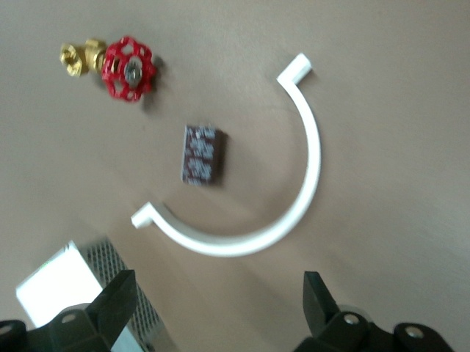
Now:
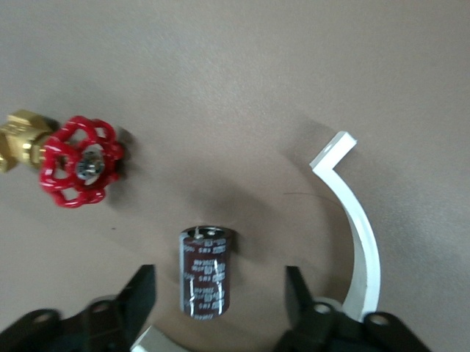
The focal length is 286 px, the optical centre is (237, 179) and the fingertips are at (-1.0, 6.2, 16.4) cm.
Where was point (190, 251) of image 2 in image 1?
[190, 133]
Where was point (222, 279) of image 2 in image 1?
[211, 159]
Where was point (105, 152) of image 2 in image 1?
[143, 66]
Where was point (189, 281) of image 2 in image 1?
[188, 155]
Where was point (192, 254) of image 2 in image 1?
[191, 134]
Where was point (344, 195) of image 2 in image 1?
[299, 103]
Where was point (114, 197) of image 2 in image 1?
[146, 105]
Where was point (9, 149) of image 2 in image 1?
[85, 60]
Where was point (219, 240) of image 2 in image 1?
[211, 129]
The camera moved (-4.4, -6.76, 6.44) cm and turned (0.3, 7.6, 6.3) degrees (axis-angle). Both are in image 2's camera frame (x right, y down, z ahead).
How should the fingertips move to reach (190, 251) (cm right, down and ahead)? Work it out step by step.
Match in image 1: (190, 133)
Lens distortion: small
With the camera's turn undone = (190, 133) rotated by (-0.3, -7.6, -6.3) degrees = (145, 141)
Disparity in y = 141 − 251 = -110 px
Pixels from centre = 141 − 179 = -38 px
Depth = (focal length × move down − pixels from centre × move ahead) / disparity = (286 × (-6.76) − (-38) × 6.44) / (-110) = (-1933.36 − (-244.72)) / (-110) = -1688.64 / (-110) = 15.4 cm
Right of the camera = (x − centre x) × depth / focal length = (190 − 237) × 15.4 / 286 = -2.5 cm
Down from the camera = (y − centre y) × depth / focal length = (251 − 179) × 15.4 / 286 = 3.9 cm
Offset = (right, down, depth) − fingertips = (-2.5, 3.9, 15.4) − (-1.0, 6.2, 16.4) = (-1.5, -2.3, -1.0) cm
Between the fingers? no
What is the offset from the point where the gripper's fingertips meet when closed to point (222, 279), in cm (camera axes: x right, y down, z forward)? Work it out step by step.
Match in image 1: (211, 159)
Lens distortion: small
With the camera's turn undone = (211, 159) rotated by (-0.3, -7.6, -6.3) degrees = (170, 165)
Disparity in y = 165 − 279 = -114 px
Pixels from centre = 165 − 179 = -14 px
Depth = (focal length × move down − pixels from centre × move ahead) / disparity = (286 × (-6.76) − (-14) × 6.44) / (-114) = (-1933.36 − (-90.16)) / (-114) = -1843.2 / (-114) = 16.2 cm
Right of the camera = (x − centre x) × depth / focal length = (222 − 237) × 16.2 / 286 = -0.8 cm
Down from the camera = (y − centre y) × depth / focal length = (279 − 179) × 16.2 / 286 = 5.7 cm
Offset = (right, down, depth) − fingertips = (-0.8, 5.7, 16.2) − (-1.0, 6.2, 16.4) = (0.2, -0.5, -0.2) cm
Between the fingers? yes
